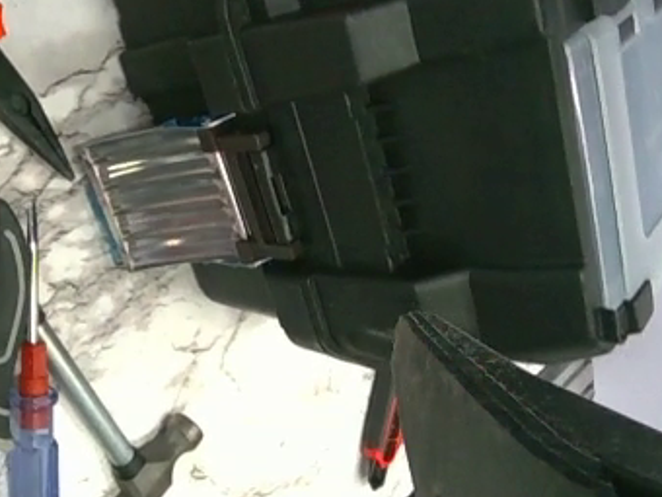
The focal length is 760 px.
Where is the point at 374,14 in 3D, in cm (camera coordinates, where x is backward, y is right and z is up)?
(-24.7, 1.3, 7.5)

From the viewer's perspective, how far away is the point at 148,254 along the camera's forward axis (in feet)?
1.139

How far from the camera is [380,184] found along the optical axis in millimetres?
283

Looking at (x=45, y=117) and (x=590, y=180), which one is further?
(x=45, y=117)

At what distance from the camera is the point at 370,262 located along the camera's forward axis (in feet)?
0.972

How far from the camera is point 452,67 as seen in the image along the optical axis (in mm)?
256

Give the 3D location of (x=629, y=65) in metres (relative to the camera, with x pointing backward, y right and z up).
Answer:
(-0.289, 0.106, 0.066)

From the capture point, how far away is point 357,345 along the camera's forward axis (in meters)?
0.315

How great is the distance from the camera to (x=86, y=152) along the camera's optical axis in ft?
1.096

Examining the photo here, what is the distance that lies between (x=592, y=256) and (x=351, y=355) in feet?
0.338

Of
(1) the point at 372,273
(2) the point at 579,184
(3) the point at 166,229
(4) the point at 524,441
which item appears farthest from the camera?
(3) the point at 166,229

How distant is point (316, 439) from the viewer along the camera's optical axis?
49.6 cm

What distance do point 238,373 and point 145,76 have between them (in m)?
0.178

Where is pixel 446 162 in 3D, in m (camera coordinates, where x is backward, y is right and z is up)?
(-0.274, 0.040, 0.030)

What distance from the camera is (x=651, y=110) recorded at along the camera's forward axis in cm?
31.0

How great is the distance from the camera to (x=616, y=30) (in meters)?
0.273

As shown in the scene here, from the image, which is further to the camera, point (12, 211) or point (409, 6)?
point (12, 211)

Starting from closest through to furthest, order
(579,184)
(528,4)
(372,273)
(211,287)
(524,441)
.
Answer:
(524,441) < (528,4) < (579,184) < (372,273) < (211,287)

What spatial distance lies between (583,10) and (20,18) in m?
0.224

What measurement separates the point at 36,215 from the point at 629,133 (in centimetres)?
24.2

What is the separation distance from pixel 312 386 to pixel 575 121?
280 millimetres

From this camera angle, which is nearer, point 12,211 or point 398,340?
point 398,340

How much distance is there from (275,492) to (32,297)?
0.750 ft
